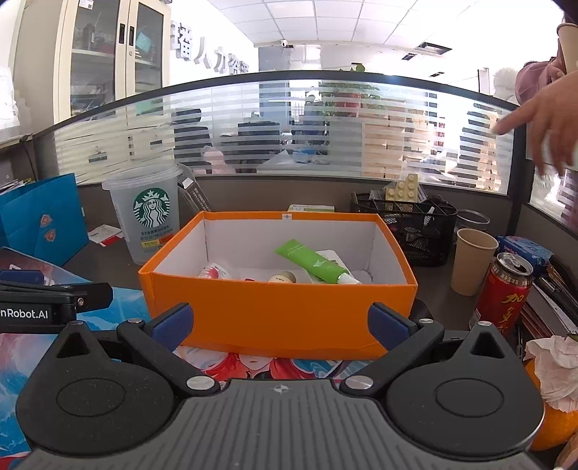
Input: Find the depth of the spot at (315, 15). Report lengths in inches. Digits only.
Output: 108
Input: How far does the camera sit from the spot at (331, 238)? Report lengths in inches. Digits only.
Output: 17
Input: farther from camera: the spot at (342, 139) or the spot at (283, 336)?
Output: spot at (342, 139)
Input: The spot at (447, 130) vs the spot at (66, 335): is the first one farther from the camera? (yes/no)
Output: yes
Input: What's the z-distance of the spot at (453, 133) from the camera? Report lengths in inches. Digits only.
Output: 18
